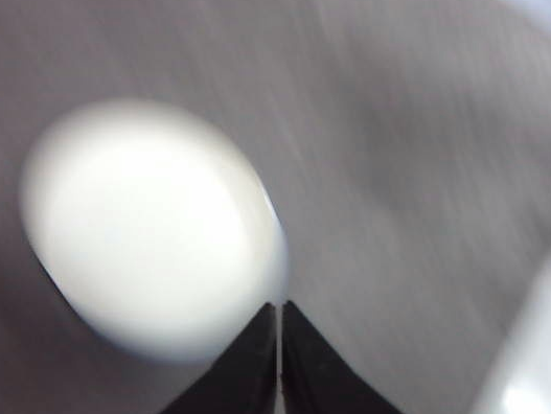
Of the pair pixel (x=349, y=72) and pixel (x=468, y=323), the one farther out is pixel (x=349, y=72).
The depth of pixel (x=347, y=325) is 43.4 cm.
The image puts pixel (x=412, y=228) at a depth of 52.1 cm.
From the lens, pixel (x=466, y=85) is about 71.1 cm away.
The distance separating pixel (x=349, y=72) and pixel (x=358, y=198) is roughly 22.5 cm.
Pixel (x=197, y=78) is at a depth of 58.8 cm.
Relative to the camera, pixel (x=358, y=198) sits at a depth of 53.0 cm.
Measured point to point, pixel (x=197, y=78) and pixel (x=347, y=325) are 34.8 cm apart.
